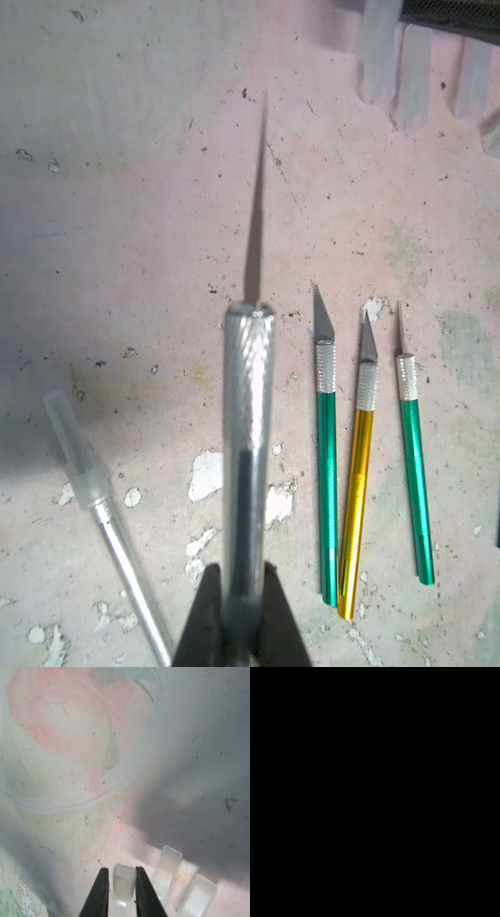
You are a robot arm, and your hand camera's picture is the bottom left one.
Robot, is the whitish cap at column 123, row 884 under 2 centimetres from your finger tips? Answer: yes
